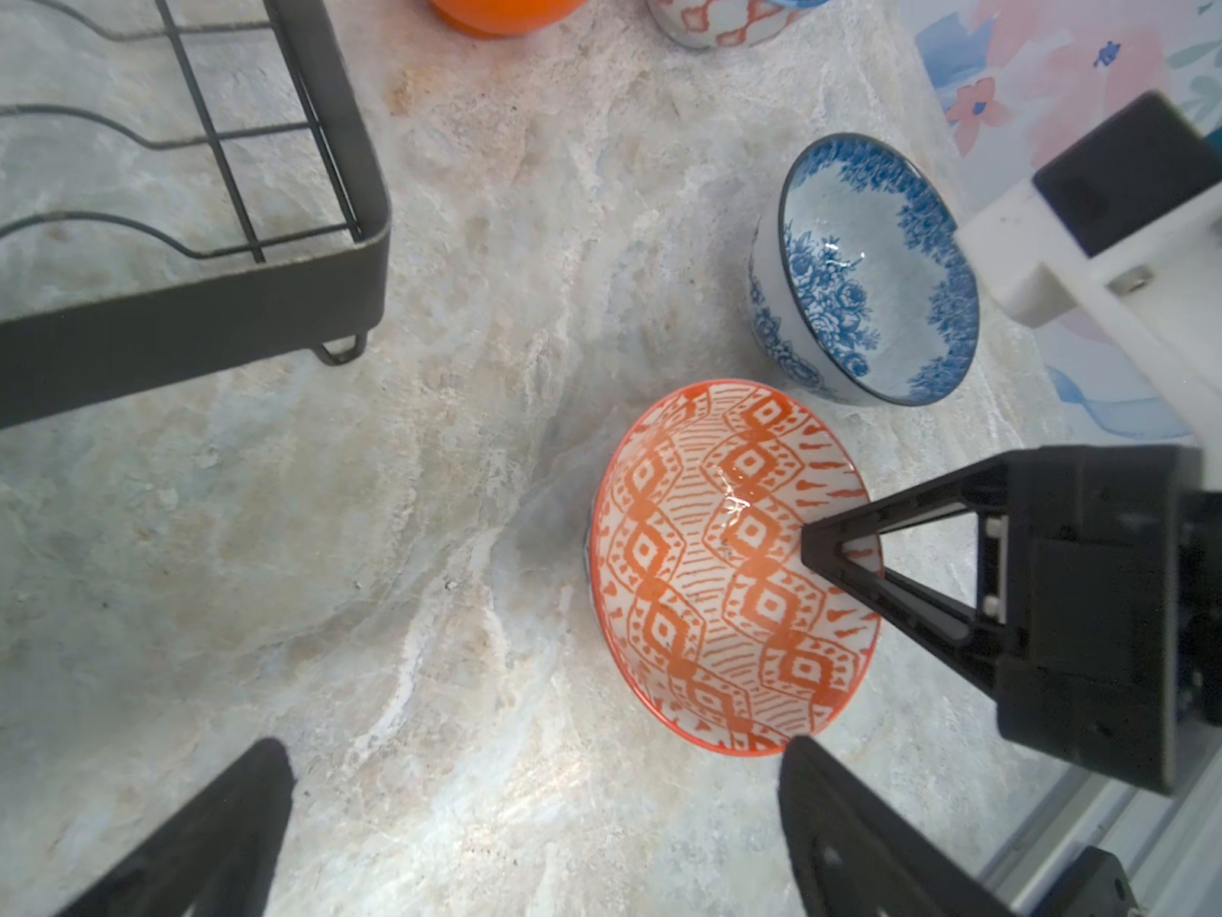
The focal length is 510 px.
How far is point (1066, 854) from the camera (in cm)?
27.9
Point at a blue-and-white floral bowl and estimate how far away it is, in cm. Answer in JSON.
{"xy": [865, 303], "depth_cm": 27.1}
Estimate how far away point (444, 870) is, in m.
0.178
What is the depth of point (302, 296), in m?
0.136
